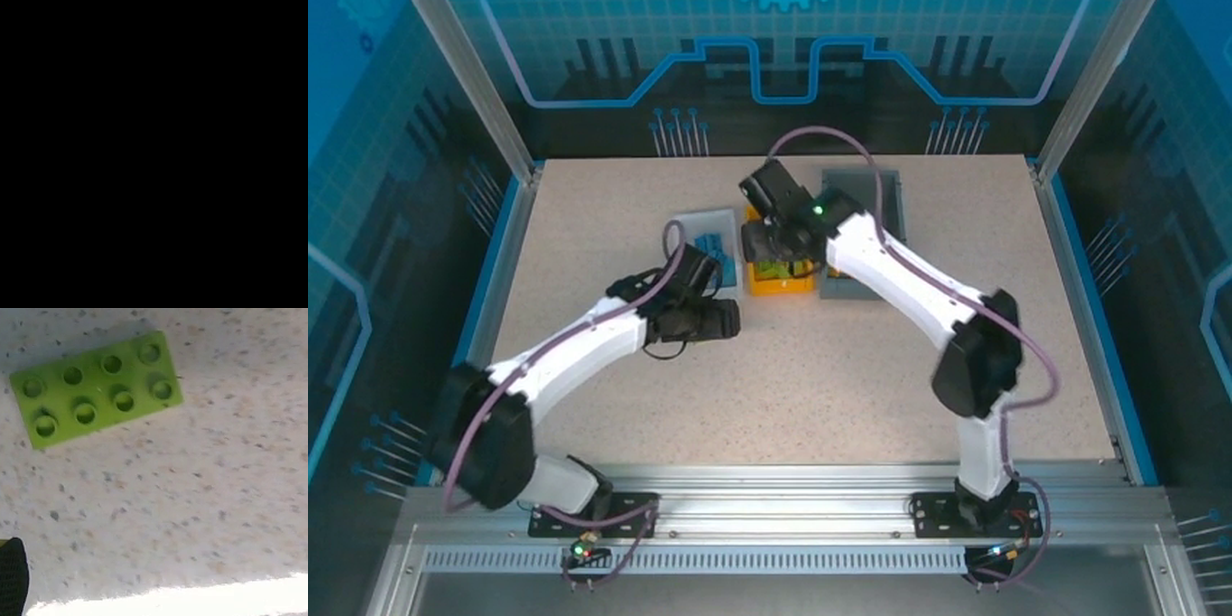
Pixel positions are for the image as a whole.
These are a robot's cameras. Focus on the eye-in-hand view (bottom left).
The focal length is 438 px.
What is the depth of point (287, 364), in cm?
19.9
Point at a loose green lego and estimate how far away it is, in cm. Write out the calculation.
Pixel: (96, 389)
Edge pixels: (22, 413), (173, 363)
Apparent size = √((173 - 22)² + (413 - 363)²) = 159 px
Physical size ≈ 6.3 cm
Depth = focal length × physical size / apparent size = 438 × 6.3 / 159 = 17.4 cm
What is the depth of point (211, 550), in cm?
19.6
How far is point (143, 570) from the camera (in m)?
0.191
